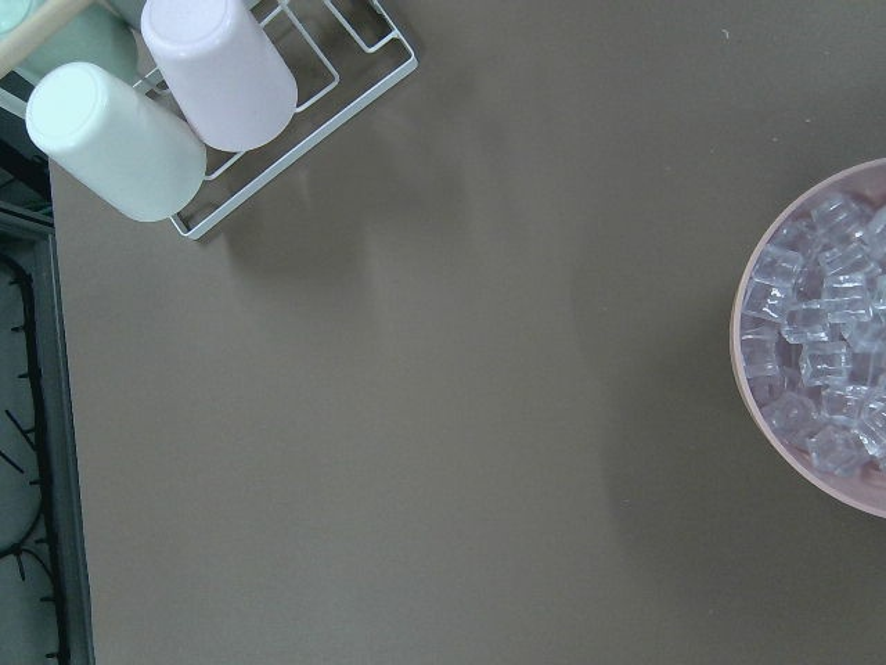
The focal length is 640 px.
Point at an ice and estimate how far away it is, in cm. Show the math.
Location: (823, 359)
Edge pixels: (825, 342), (825, 384)
Size in pixels = 384 - 342 = 42 px
Actual size ~ 2.6 cm
Depth = focal length * actual size / size in pixels = 640 * 2.6 / 42 = 39.6 cm
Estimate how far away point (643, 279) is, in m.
0.460
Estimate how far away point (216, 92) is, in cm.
37.6
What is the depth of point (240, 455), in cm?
49.9
